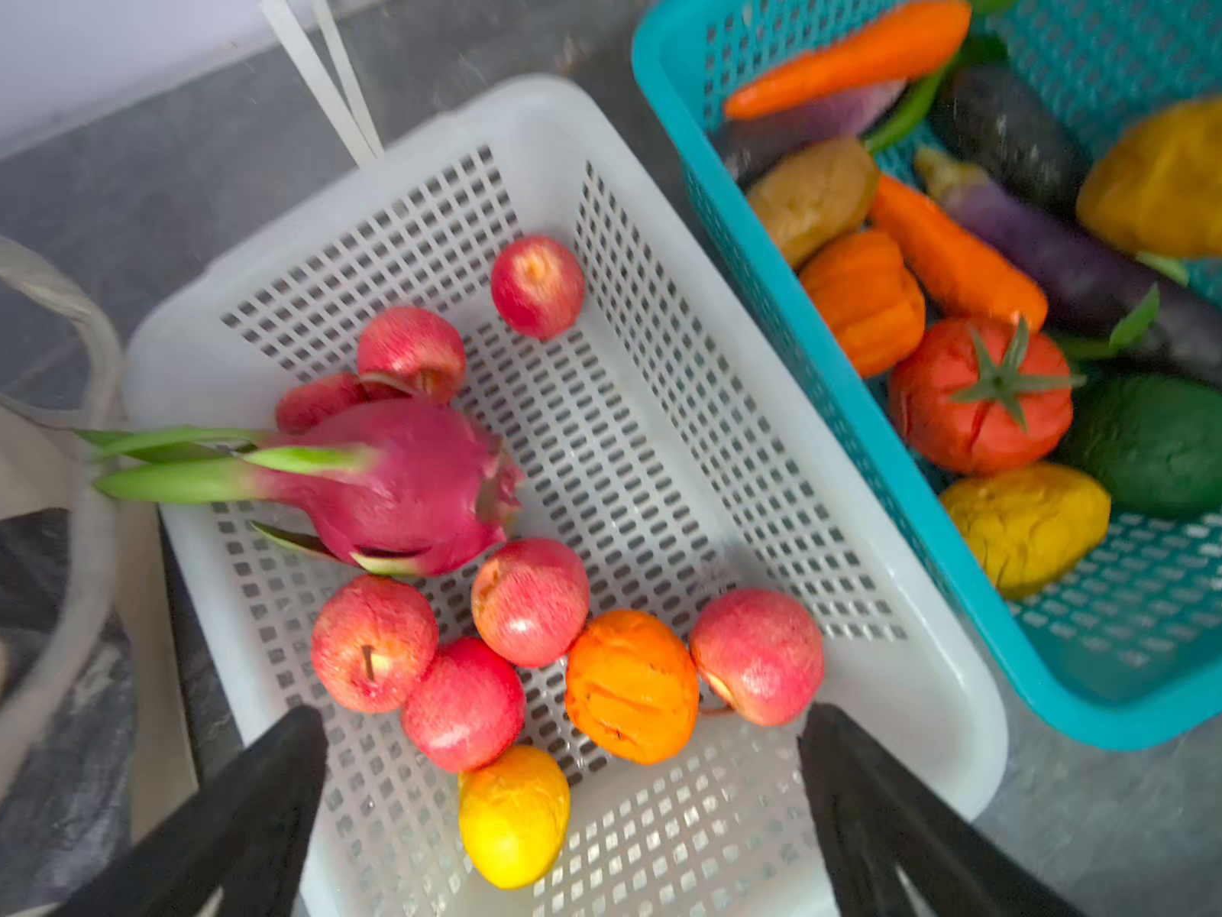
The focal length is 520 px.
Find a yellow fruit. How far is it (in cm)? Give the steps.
Pixel: (512, 818)
Edge pixels: (459, 818), (569, 816)
Size in pixels = √((569 − 459)² + (818 − 816)²) = 110 px
Physical size ≈ 5.3 cm
Depth = focal length × physical size / size in pixels = 520 × 5.3 / 110 = 25.1 cm
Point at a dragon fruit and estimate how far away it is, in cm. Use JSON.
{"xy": [402, 484], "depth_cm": 23.2}
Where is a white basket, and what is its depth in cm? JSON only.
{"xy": [536, 105], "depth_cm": 25.3}
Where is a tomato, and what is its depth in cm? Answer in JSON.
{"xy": [980, 398], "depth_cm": 24.5}
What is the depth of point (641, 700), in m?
0.24
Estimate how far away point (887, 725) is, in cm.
22.4
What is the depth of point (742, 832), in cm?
21.9
